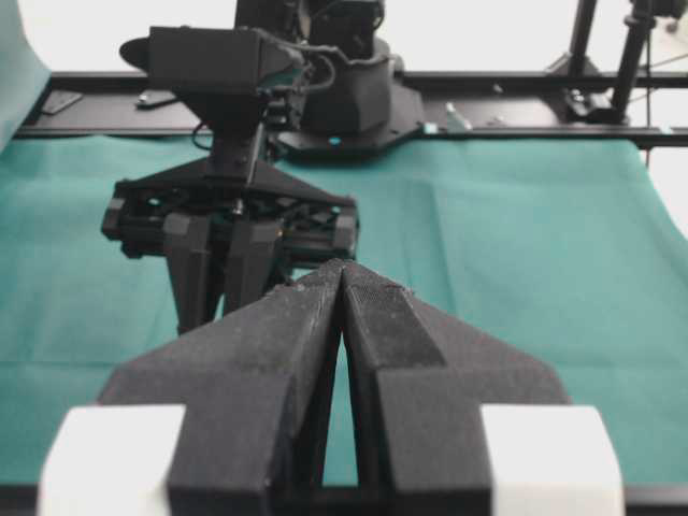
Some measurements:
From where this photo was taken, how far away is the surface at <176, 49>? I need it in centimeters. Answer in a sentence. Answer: The surface at <176, 49> appears at a camera distance of 29.4 centimeters.
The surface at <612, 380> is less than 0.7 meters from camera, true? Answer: yes
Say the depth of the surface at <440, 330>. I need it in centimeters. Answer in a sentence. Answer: The estimated depth of the surface at <440, 330> from the camera is 7.6 centimeters.
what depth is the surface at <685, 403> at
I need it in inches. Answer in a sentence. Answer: The camera sees the surface at <685, 403> at a depth of 17.8 inches.
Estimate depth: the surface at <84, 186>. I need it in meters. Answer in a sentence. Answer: The surface at <84, 186> lies at roughly 0.611 meters from the camera.
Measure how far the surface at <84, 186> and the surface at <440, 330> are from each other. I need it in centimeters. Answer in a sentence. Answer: The surface at <440, 330> lies at a distance from the surface at <84, 186> of about 58.8 centimeters.
